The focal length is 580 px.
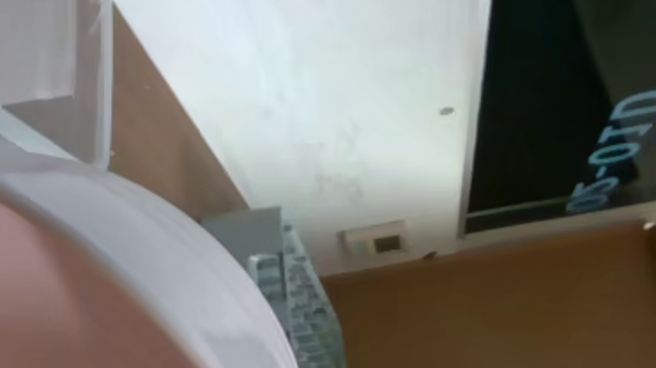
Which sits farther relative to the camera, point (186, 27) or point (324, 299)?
point (324, 299)

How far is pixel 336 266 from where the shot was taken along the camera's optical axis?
1223mm

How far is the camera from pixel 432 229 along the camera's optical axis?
112.7 cm

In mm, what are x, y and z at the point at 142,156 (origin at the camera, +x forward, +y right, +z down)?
(566, -183, -26)

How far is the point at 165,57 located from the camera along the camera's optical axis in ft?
2.140

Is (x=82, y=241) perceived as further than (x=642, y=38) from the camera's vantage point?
No

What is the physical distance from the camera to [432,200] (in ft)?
3.377

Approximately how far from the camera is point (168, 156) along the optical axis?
63.9 centimetres

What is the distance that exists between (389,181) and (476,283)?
0.383m

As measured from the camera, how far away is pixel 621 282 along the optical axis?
44.40 inches

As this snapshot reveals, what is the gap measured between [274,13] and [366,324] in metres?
0.761

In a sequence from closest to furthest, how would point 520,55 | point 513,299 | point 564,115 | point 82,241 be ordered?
point 82,241
point 520,55
point 564,115
point 513,299

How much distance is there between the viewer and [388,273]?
124.1 cm

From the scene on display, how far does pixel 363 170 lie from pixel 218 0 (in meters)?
0.392

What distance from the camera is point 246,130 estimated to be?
2.568ft

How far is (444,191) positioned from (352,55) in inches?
15.73

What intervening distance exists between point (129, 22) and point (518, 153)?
2.021 ft

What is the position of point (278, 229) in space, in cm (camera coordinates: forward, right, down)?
(69.2, -6.0, 5.5)

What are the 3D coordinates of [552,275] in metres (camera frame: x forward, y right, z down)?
(1.165, 0.456, 0.186)

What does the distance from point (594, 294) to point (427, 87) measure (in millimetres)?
641

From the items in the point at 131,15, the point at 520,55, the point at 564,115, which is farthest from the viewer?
the point at 564,115

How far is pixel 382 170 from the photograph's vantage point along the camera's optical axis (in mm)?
918
